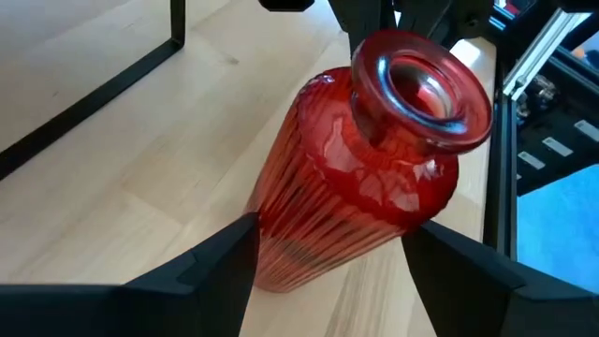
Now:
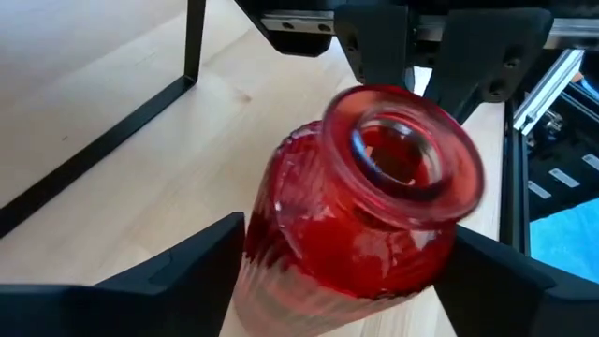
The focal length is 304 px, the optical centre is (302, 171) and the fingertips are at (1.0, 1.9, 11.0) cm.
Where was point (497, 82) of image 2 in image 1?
[471, 13]
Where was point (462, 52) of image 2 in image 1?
out of view
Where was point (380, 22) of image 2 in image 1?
out of view
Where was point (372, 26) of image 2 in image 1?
out of view
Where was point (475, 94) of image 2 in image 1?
[453, 25]
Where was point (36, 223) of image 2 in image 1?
[30, 171]
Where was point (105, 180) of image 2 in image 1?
[95, 133]
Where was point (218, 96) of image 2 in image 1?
[205, 59]
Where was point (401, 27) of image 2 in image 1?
out of view
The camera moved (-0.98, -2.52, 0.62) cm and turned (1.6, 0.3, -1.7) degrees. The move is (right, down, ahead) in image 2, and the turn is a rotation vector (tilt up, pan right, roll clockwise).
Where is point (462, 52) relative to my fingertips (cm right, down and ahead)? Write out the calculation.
Same point in image 1: out of view, so can't triangulate
Estimated depth: about 10.1 cm
Right of the camera = (x - centre x) * depth / focal length = (462 - 302) * 10.1 / 304 = 5.3 cm
Down from the camera = (y - centre y) * depth / focal length = (52 - 171) * 10.1 / 304 = -4.0 cm
From the fingertips = (right, down, depth) - fingertips = (5.3, -4.0, 10.1) - (1.0, 1.9, 11.0) = (4.3, -5.9, -0.9) cm
Between the fingers? no
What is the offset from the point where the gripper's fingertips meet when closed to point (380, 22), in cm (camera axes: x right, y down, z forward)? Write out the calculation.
Same point in image 1: out of view, so can't triangulate
Estimated depth: about 10.9 cm
Right of the camera = (x - centre x) * depth / focal length = (380 - 302) * 10.9 / 304 = 2.8 cm
Down from the camera = (y - centre y) * depth / focal length = (22 - 171) * 10.9 / 304 = -5.3 cm
From the fingertips = (right, down, depth) - fingertips = (2.8, -5.3, 10.9) - (1.0, 1.9, 11.0) = (1.8, -7.2, -0.1) cm
Between the fingers? no
